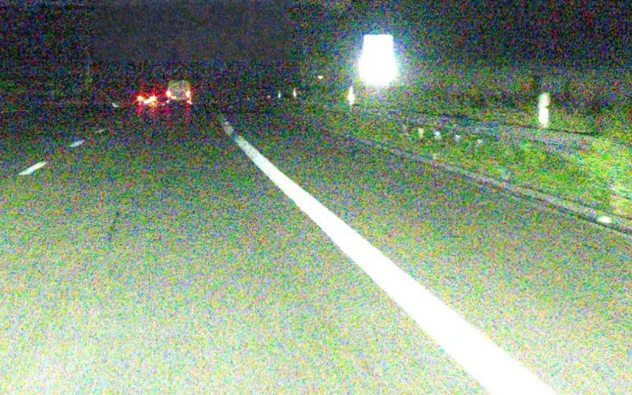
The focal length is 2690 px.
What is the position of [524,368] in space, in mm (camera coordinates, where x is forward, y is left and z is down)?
(14188, -1085, 886)

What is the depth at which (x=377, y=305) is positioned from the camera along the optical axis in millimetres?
17747

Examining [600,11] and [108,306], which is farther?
[600,11]

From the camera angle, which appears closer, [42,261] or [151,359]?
[151,359]

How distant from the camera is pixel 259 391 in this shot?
12907mm

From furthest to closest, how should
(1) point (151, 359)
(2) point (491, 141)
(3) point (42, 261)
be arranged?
(2) point (491, 141), (3) point (42, 261), (1) point (151, 359)

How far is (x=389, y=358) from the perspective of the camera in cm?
1461

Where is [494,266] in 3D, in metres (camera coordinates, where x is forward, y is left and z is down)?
(21.77, -1.43, 0.55)

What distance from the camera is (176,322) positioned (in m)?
16.5

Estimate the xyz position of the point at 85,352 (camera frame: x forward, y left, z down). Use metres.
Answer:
(14.51, 1.24, 0.83)

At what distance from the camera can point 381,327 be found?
16.3m

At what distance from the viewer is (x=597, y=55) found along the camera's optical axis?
5318 cm

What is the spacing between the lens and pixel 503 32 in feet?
231

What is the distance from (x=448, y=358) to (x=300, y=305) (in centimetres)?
314

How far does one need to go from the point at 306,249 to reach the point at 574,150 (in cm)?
1480

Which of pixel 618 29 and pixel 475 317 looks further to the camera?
pixel 618 29

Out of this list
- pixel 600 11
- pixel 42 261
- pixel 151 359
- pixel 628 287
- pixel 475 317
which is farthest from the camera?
pixel 600 11

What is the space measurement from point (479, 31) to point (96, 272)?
57.0m

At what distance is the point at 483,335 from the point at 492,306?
189 centimetres

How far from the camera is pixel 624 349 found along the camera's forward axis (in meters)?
15.3

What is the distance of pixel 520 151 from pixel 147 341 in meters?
27.2

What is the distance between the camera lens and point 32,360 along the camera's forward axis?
14.2 m

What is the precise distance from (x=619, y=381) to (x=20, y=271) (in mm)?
7646
